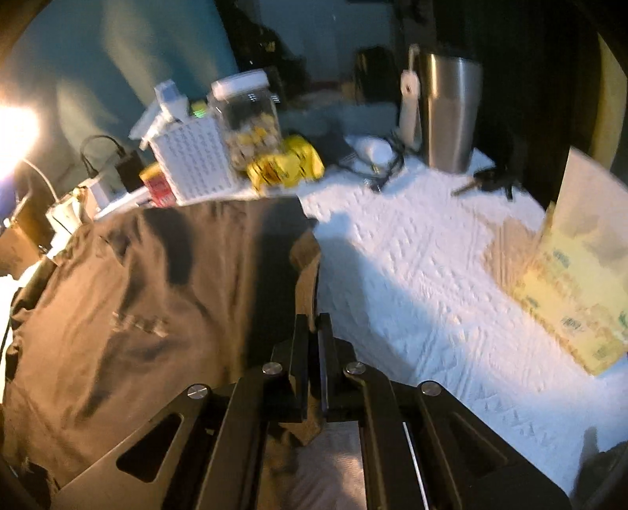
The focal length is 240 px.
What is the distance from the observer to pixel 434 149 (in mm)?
255

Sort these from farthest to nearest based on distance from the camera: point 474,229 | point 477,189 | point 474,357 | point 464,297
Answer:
1. point 477,189
2. point 474,229
3. point 464,297
4. point 474,357

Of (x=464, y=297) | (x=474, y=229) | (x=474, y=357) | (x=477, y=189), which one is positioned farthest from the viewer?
(x=477, y=189)

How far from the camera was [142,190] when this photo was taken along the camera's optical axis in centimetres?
32.4

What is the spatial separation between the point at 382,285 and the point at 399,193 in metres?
0.121

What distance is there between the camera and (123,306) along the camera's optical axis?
16.8cm

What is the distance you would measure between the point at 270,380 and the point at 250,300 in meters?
0.083

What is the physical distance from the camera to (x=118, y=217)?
8.64 inches

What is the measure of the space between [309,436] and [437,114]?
1.046ft

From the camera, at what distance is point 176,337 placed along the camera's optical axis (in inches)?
5.92

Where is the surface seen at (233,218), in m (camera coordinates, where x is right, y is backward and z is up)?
(-0.078, -0.225, 0.036)

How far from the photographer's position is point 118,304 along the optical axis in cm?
16.8

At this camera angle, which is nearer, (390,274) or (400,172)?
(390,274)

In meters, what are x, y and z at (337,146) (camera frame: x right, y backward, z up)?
(0.031, -0.295, 0.142)

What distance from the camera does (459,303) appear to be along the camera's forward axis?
0.147 m

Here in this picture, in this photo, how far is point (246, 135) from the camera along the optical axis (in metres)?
0.247

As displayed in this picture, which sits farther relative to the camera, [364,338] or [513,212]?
[513,212]

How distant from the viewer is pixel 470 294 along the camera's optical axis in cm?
15.0

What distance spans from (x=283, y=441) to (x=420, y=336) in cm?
10.3

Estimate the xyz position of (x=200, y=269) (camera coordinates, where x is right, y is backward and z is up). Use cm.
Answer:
(-9.9, -19.5, -1.3)

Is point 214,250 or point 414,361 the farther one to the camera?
point 214,250

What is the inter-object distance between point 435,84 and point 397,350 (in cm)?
26.7

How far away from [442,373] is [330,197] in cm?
19.8
